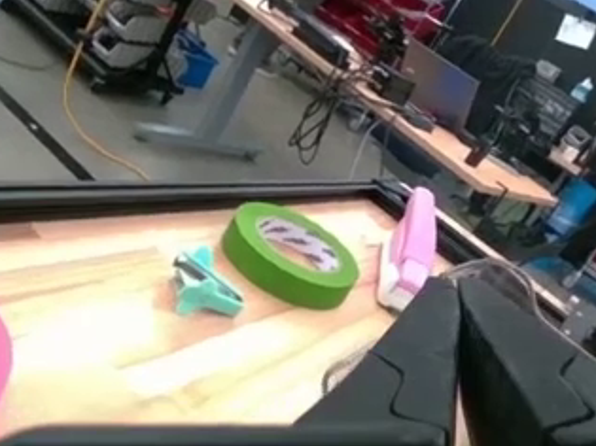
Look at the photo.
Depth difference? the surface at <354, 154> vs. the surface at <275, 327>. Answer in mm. around 3196 millimetres
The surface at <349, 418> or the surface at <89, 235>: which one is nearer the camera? the surface at <349, 418>
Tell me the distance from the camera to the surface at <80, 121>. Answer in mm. around 2721 millimetres
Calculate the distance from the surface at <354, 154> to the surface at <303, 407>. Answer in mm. around 3318 millimetres
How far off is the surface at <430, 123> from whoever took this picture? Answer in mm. around 2096 millimetres
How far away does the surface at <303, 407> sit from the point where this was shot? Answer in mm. around 402 millimetres
